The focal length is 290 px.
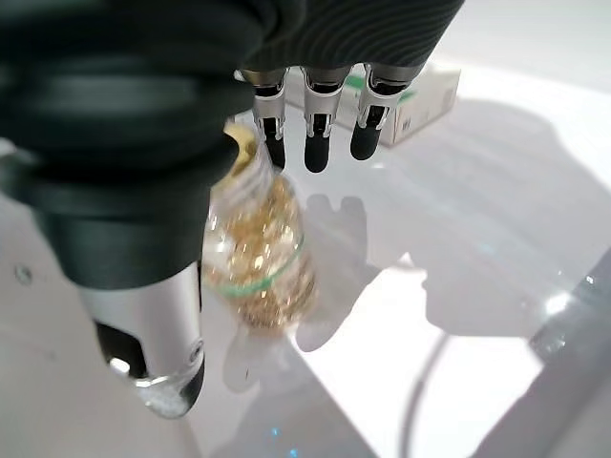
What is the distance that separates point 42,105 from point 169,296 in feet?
0.135

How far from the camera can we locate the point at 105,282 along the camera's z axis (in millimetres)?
59

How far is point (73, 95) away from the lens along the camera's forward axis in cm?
4.0

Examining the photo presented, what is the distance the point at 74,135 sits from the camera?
1.71 inches

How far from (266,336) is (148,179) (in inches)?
4.80

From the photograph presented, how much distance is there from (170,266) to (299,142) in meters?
0.200

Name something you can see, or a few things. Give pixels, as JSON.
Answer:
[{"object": "bottle", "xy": [263, 258]}]

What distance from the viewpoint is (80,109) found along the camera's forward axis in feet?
0.136

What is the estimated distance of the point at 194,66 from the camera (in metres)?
0.047

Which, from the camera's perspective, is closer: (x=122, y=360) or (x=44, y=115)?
(x=44, y=115)

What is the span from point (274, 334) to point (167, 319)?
9.3 cm

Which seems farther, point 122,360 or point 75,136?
point 122,360

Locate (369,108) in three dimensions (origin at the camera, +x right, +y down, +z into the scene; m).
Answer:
(0.029, -0.052, 0.122)

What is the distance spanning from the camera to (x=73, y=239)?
0.053 meters

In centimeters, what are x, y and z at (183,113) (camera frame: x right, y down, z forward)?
(-1.9, -1.9, 4.8)

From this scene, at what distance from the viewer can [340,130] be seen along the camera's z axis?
0.243m

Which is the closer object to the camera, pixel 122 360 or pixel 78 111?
pixel 78 111

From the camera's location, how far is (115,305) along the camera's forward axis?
6.2 centimetres
